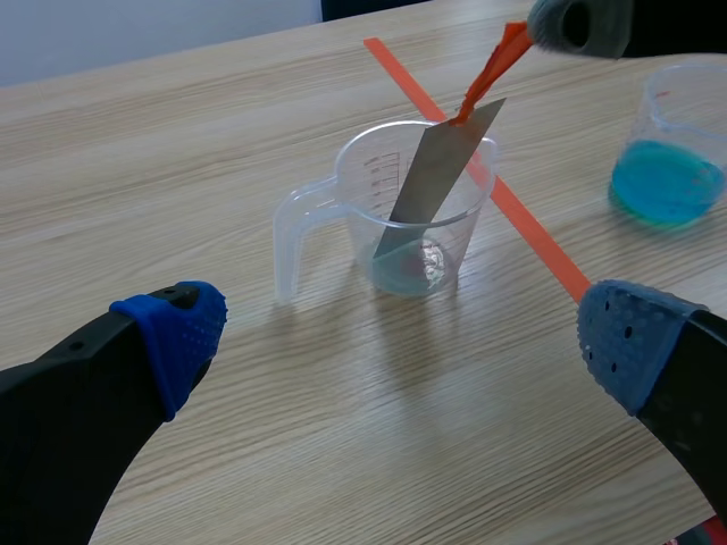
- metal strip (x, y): <436, 170>
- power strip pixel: Power strip not found.
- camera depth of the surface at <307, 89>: 45.0 centimetres.
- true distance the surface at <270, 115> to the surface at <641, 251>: 34.1 centimetres.
